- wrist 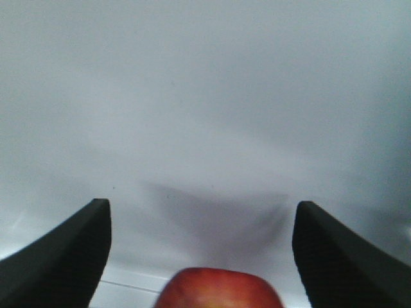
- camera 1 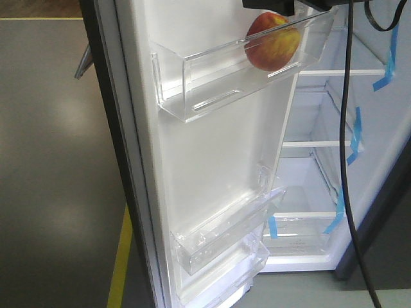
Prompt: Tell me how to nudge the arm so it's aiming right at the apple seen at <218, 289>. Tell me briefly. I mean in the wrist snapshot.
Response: 0.007 m right and 0.046 m down to line up with the apple seen at <218, 289>.

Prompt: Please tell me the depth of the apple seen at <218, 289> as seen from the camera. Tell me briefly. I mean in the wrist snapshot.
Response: I'd estimate 0.148 m.

